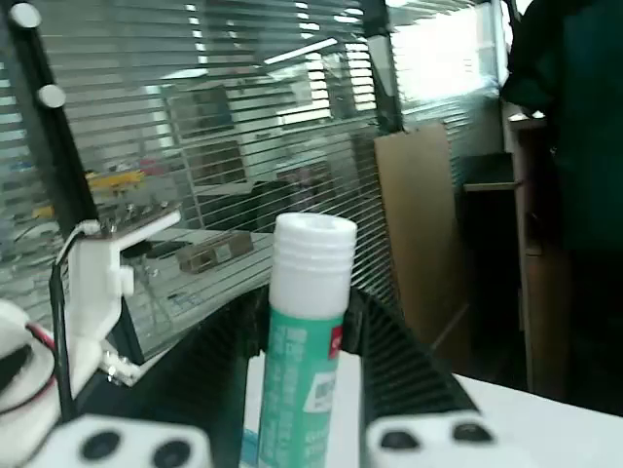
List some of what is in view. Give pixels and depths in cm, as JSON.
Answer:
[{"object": "white-capped glue stick", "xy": [310, 323], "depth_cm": 11.7}]

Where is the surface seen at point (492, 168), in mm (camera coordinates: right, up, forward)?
(691, 268, 1785)

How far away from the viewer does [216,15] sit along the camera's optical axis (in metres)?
0.890

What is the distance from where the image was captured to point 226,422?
0.281 feet

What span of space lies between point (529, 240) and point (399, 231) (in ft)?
1.104

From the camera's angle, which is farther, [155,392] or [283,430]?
[283,430]

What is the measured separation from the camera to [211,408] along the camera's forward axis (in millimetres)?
85

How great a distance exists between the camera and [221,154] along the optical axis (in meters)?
0.895

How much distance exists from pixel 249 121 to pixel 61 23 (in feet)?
1.233

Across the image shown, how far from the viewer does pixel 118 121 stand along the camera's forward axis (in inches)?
29.13

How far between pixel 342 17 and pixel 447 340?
103.4cm

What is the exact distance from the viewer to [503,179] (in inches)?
62.26

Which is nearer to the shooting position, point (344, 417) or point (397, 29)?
point (344, 417)

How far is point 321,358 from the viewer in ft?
0.393

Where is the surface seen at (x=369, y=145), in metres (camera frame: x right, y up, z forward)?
(0.136, 0.253, 1.252)

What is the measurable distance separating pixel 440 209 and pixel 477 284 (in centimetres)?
38.7

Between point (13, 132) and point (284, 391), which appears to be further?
point (13, 132)

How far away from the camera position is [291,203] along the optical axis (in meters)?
1.041
